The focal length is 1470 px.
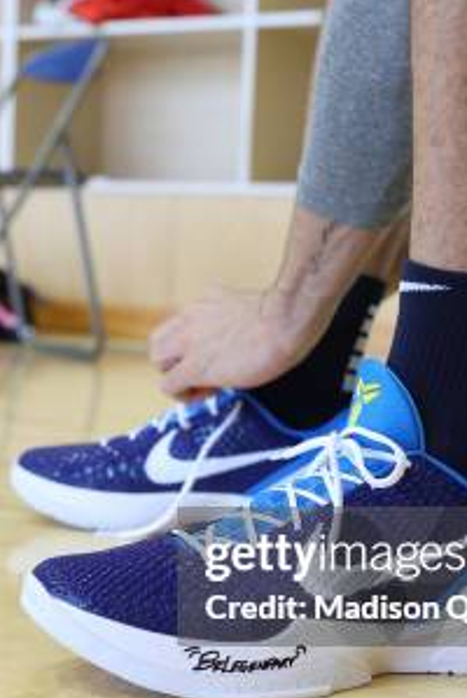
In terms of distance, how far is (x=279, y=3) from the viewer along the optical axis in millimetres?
3818

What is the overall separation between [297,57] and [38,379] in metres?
1.57

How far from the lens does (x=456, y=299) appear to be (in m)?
0.74

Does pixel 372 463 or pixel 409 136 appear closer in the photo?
pixel 372 463

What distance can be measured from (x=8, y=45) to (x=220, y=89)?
629mm

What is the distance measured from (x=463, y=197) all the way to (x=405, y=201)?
323mm

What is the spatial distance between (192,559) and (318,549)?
6 cm

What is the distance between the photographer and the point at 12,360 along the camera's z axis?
121 inches

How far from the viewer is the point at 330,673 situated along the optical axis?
2.44 feet

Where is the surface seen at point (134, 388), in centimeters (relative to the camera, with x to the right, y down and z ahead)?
(-17, 7, 248)

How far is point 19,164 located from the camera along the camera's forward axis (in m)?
4.19

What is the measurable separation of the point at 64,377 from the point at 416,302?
2.00 metres

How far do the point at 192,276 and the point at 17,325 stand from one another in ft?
1.69

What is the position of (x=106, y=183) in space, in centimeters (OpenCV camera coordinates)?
(-34, -45, 397)

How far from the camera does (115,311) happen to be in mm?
3935

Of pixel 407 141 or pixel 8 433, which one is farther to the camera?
pixel 8 433

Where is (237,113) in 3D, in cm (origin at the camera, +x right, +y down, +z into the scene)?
(1, -69, 433)

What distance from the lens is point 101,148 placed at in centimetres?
458

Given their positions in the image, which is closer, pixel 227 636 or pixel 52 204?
pixel 227 636

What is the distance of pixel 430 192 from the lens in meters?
0.74

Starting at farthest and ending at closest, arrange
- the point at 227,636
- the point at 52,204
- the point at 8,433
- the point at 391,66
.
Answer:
the point at 52,204 > the point at 8,433 > the point at 391,66 > the point at 227,636

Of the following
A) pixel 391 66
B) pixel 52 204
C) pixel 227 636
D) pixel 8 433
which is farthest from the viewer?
pixel 52 204

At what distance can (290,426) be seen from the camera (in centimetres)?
111
